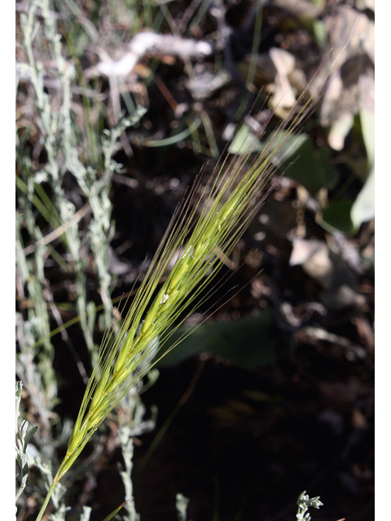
The broad green leaf at (231, 342) sits 22 cm from the camera.
